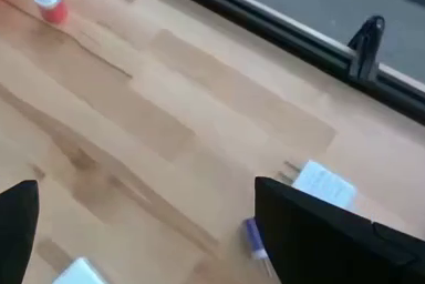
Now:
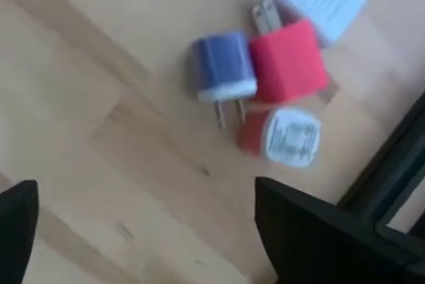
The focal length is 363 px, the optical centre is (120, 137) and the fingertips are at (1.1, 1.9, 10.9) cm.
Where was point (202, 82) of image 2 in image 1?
[252, 246]
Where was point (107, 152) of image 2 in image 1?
out of view
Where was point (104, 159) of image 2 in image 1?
out of view
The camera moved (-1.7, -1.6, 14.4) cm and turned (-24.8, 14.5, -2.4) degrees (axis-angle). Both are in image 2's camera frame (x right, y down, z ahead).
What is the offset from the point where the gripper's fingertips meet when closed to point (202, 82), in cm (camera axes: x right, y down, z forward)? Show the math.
Match in image 1: (252, 246)
Lens distortion: small
Corrected for the turn = (252, 246) rotated by (24.8, -14.5, 2.4) degrees = (150, 86)
Parallax in x = 150 - 202 = -52 px
Pixels from centre = 150 - 120 = 30 px
Depth = (focal length * move right - pixels from centre * move ahead) / parallax = (363 * (-1.7) - 30 * 14.4) / (-52) = (-617.1 - 432) / (-52) = -1049.1 / (-52) = 20.2 cm
Right of the camera = (x - centre x) * depth / focal length = (202 - 120) * 20.2 / 363 = 4.6 cm
Down from the camera = (y - centre y) * depth / focal length = (82 - 137) * 20.2 / 363 = -3.1 cm
Offset = (right, down, depth) - fingertips = (4.6, -3.1, 20.2) - (1.1, 1.9, 10.9) = (3.5, -5.0, 9.3) cm
Between the fingers? no
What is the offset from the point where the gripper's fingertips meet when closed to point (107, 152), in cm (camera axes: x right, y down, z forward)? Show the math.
Match in image 1: out of view, so can't triangulate
Depth by eye ~ 21.4 cm
Right of the camera = (x - centre x) * depth / focal length = (107 - 120) * 21.4 / 363 = -0.8 cm
Down from the camera = (y - centre y) * depth / focal length = (152 - 137) * 21.4 / 363 = 0.9 cm
Offset = (right, down, depth) - fingertips = (-0.8, 0.9, 21.4) - (1.1, 1.9, 10.9) = (-1.9, -1.0, 10.5) cm
Between the fingers? no
